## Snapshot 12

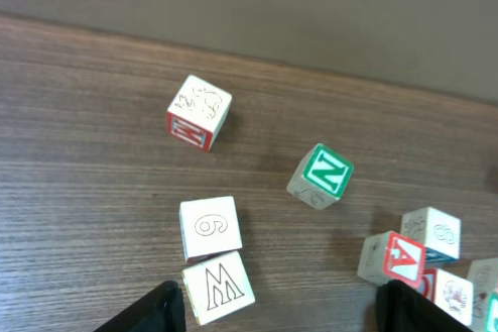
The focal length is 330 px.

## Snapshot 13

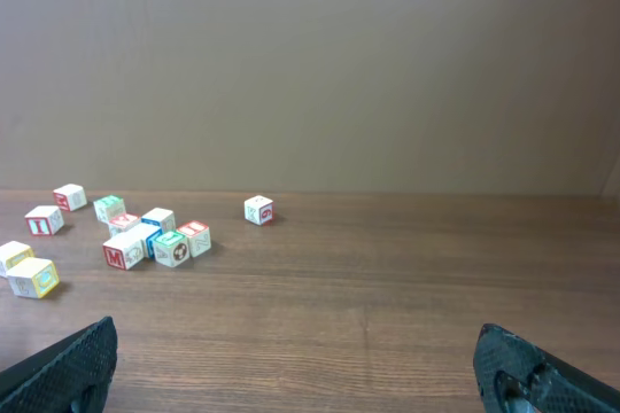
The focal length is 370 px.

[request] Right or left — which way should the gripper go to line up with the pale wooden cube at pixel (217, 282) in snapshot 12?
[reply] left
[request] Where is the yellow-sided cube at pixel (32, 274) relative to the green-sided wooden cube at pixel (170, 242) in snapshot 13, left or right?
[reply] left
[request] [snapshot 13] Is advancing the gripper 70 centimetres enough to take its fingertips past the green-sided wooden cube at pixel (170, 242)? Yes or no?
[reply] yes
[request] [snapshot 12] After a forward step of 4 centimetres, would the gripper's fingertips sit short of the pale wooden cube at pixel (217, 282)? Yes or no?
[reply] yes
